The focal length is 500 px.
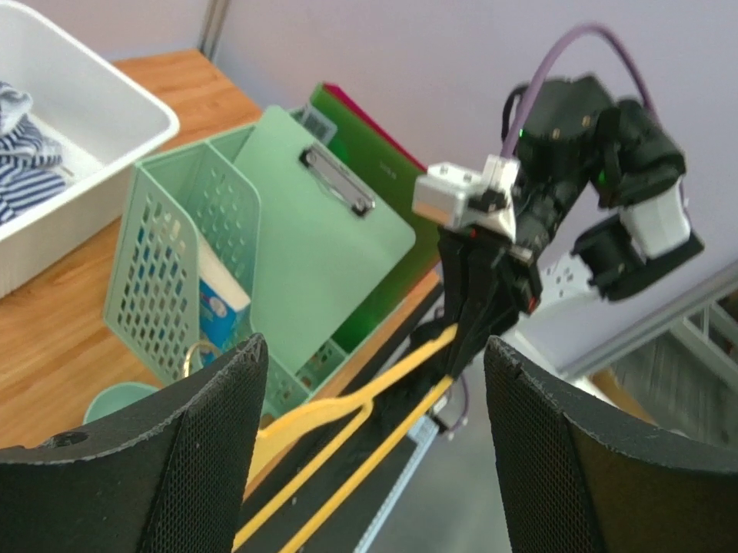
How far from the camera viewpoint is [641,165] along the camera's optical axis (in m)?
0.38

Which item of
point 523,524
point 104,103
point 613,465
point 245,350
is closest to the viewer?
point 613,465

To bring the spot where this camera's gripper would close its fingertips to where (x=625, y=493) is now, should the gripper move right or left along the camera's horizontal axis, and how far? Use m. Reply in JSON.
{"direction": "right", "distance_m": 0.031}

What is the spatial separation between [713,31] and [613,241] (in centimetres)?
32.8

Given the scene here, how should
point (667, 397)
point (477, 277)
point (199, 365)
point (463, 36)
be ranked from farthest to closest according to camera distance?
point (667, 397), point (463, 36), point (199, 365), point (477, 277)

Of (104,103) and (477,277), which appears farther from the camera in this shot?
(104,103)

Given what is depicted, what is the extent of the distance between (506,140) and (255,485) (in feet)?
1.61

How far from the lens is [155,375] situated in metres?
0.62

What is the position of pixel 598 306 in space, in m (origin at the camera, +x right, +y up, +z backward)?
(0.416, -0.055, -0.895)

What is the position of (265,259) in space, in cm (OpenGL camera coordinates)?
(-12.3, 2.0, -59.7)

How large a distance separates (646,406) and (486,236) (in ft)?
8.50

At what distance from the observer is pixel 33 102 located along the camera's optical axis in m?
0.72

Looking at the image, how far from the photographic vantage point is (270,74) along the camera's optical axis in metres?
1.03

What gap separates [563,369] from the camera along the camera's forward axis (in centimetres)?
99.0

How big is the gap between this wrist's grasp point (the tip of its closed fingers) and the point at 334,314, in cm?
44.9

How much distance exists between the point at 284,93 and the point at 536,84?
2.556ft

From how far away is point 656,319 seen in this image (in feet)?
2.76

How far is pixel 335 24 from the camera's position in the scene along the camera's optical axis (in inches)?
36.02

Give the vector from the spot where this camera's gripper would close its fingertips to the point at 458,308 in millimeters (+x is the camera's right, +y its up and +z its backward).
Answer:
(70, -5, -251)

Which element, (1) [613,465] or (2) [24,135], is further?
(2) [24,135]

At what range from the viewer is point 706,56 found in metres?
0.66

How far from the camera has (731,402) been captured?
291.0cm

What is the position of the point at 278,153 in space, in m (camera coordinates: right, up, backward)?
(-0.100, 0.136, -0.554)

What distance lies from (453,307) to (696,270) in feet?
1.96

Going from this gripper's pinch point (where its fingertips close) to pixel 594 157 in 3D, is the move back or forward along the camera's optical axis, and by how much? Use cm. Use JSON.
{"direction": "forward", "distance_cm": 23.3}

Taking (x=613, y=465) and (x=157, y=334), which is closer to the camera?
(x=613, y=465)

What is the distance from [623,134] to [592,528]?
1.236ft
